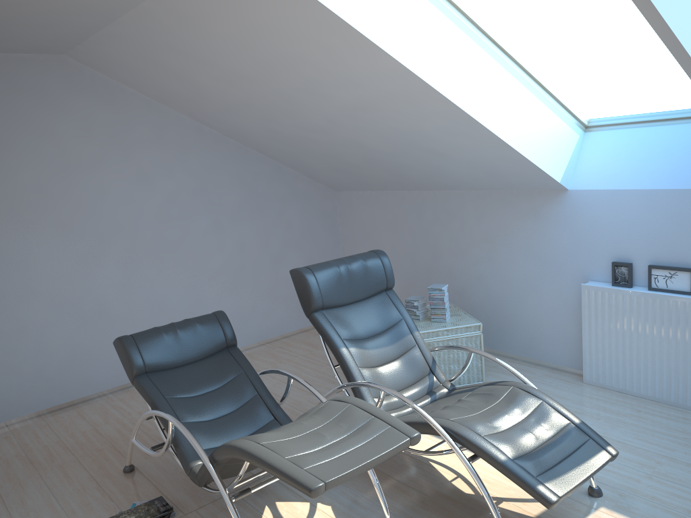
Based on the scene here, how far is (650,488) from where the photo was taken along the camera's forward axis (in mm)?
3266

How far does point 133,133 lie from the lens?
5.34m

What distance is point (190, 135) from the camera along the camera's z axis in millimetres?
5681

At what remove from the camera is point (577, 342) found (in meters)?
4.81

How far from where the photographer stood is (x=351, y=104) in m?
4.19

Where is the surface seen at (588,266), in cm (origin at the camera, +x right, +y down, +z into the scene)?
(187, 6, 462)

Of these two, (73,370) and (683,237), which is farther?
(73,370)

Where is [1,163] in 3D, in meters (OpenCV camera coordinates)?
(-2.71, -0.75, 4.70)

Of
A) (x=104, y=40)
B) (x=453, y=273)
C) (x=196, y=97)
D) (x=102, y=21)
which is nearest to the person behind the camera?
(x=102, y=21)

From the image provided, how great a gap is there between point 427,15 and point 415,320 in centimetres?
246

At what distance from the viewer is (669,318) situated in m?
4.09

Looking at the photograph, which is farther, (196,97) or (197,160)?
(197,160)

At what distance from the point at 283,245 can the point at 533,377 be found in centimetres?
292

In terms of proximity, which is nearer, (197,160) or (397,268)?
(197,160)

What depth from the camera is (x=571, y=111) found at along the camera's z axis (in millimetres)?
4522

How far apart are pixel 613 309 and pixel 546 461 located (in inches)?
75.0

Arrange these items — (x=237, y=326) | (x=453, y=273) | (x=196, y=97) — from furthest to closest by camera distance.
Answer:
(x=237, y=326), (x=453, y=273), (x=196, y=97)

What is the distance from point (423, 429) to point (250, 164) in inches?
148

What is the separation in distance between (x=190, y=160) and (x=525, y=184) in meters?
3.07

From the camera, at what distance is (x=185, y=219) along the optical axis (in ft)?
18.8

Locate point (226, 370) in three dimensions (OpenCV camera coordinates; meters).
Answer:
(-0.76, 0.72, 3.84)

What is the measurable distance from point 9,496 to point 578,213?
441 centimetres

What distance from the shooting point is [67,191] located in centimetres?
503
